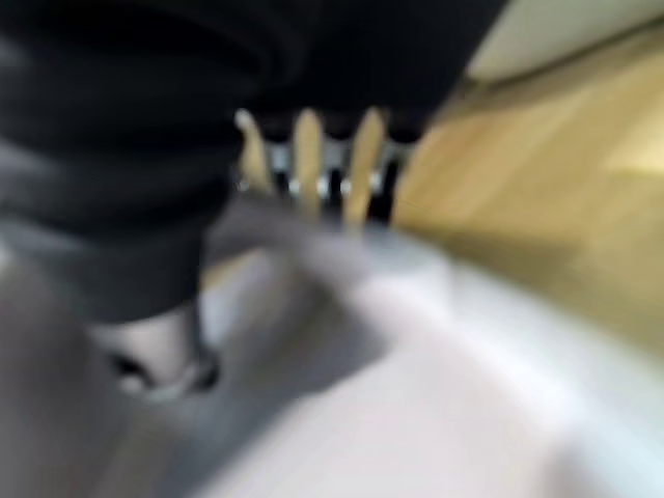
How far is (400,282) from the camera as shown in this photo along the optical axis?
152 mm

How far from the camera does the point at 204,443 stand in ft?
0.469

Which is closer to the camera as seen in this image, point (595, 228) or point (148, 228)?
point (148, 228)

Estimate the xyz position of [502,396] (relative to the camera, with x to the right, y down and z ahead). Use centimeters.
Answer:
(7.2, 5.1, 12.7)

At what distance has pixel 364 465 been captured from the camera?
0.405ft

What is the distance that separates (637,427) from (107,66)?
176 mm

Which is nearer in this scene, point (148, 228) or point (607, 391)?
point (148, 228)

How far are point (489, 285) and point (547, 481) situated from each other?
7.7 cm

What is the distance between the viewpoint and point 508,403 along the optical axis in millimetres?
126

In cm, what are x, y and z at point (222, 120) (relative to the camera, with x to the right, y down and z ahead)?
(-1.8, -2.7, 6.1)

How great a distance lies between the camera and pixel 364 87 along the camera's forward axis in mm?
85

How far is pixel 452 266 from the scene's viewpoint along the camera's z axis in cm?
15.7

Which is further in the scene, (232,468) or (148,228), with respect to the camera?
(232,468)

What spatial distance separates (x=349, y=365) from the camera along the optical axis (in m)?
0.145

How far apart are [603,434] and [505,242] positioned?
12.0 centimetres

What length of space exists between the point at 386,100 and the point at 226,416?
14.1cm

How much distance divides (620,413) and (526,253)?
100mm

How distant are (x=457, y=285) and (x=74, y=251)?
14.1 centimetres

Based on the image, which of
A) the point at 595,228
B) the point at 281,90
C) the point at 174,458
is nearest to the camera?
the point at 281,90

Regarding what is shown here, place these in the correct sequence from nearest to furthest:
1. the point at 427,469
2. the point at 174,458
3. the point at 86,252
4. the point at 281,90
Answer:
the point at 86,252
the point at 281,90
the point at 427,469
the point at 174,458

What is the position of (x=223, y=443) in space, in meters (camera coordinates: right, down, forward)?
(-0.040, 0.077, 0.140)

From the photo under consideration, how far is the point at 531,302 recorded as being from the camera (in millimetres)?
152

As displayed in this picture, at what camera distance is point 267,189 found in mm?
176
